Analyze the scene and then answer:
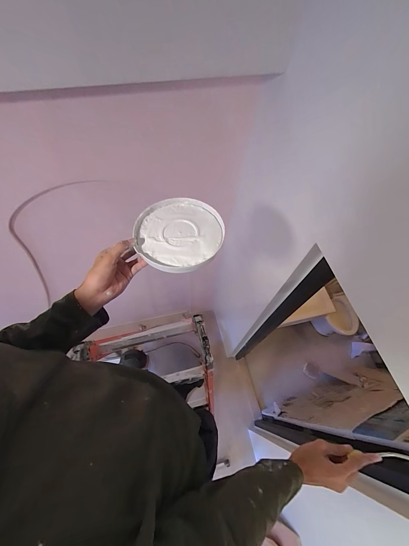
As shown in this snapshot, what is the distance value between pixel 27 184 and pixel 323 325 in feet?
8.950

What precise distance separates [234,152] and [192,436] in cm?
107.4

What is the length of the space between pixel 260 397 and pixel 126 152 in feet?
7.653

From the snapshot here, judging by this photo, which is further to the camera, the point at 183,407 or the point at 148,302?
the point at 148,302

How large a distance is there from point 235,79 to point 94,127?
543mm

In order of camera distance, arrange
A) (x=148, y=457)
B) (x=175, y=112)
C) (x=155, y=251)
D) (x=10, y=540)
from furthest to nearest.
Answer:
(x=175, y=112) → (x=155, y=251) → (x=148, y=457) → (x=10, y=540)

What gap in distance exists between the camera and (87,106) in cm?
79.7

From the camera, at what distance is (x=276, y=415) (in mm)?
1803

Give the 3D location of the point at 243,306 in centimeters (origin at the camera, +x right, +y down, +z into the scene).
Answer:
(33.3, 28.0, 195.9)

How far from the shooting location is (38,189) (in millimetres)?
1067

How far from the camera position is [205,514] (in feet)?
0.934

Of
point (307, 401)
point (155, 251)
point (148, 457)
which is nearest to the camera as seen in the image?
point (148, 457)

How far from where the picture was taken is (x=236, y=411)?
89.21 inches

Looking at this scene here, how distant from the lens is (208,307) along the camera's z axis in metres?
2.177

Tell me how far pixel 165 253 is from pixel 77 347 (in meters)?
0.349

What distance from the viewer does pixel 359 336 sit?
2.420 m

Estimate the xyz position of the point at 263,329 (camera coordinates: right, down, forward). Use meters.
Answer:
(0.408, 0.388, 1.597)

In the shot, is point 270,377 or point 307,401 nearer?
point 307,401

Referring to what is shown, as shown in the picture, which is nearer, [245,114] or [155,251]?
[155,251]

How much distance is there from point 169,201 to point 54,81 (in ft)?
1.619

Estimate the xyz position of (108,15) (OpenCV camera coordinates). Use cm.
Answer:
(-14.7, -39.5, 35.4)

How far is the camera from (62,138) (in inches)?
36.18

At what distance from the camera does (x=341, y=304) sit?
2.246m
